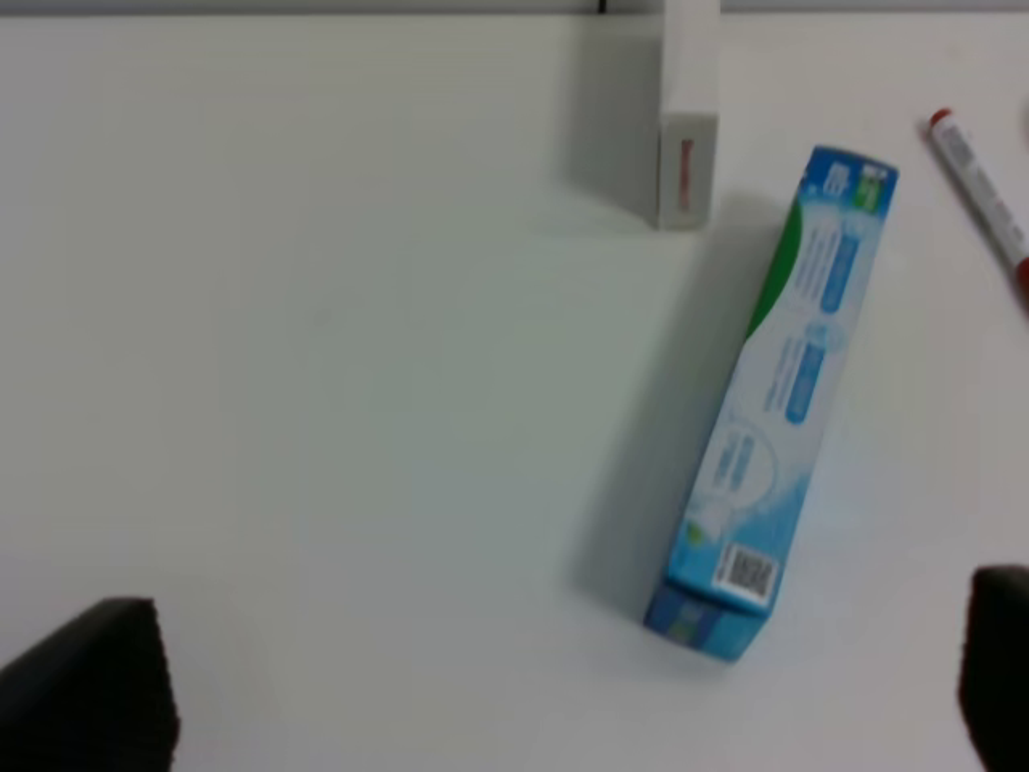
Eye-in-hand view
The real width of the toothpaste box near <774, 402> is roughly 4 centimetres.
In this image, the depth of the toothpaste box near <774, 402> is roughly 39 centimetres.
